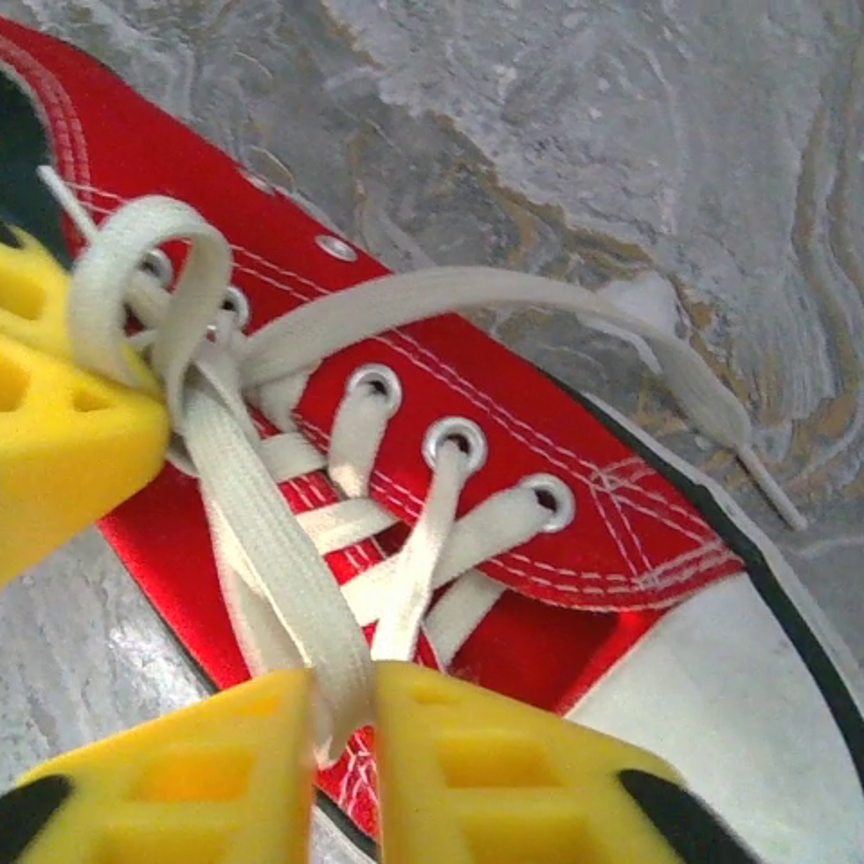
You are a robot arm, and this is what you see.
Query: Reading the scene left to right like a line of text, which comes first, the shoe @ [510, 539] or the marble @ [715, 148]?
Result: the shoe
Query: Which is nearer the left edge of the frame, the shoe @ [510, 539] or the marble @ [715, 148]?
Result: the shoe
